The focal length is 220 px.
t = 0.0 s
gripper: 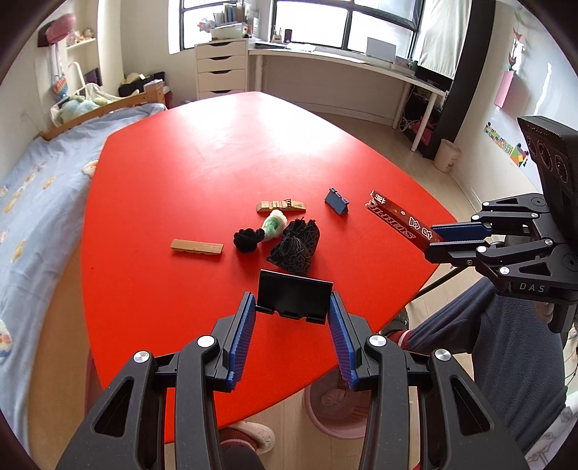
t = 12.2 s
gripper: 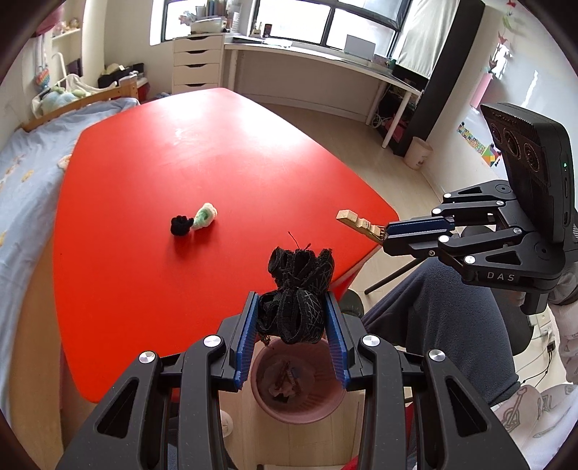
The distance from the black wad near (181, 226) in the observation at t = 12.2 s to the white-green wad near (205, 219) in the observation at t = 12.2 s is 3 cm.
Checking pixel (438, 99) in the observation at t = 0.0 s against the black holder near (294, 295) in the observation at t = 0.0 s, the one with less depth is the black holder near (294, 295) in the observation at t = 0.0 s.
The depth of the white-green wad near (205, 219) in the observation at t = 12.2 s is 25 cm.
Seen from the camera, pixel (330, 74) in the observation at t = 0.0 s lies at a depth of 149 cm.
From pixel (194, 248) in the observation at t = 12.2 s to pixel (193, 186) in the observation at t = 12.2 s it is 11 cm.
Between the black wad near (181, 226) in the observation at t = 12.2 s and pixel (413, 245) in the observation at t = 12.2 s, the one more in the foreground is pixel (413, 245) in the observation at t = 12.2 s.
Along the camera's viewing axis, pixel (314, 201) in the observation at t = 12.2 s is 32 cm out.
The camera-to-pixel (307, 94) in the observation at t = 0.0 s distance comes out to 167 cm.
